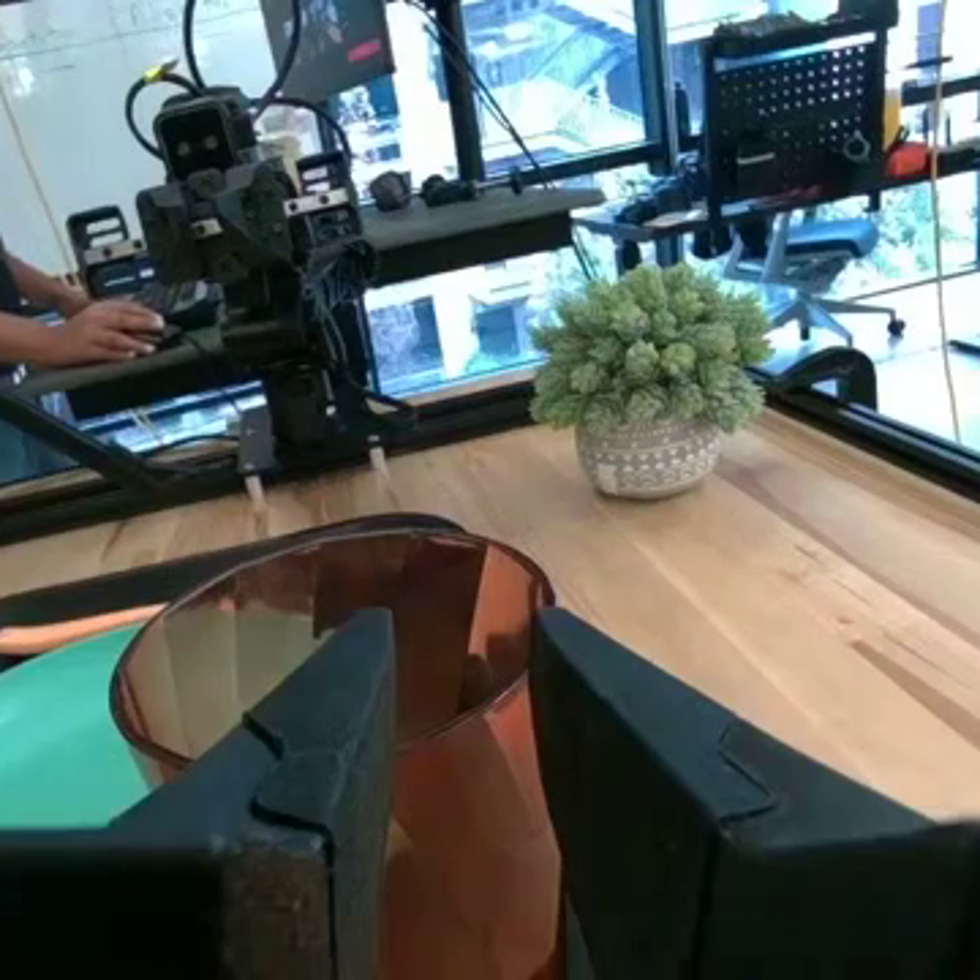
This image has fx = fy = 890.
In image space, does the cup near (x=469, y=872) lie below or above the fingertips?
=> Below
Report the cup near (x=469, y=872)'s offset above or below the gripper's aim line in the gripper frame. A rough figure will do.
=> Down: 5 centimetres
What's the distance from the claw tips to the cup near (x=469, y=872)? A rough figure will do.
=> About 6 centimetres
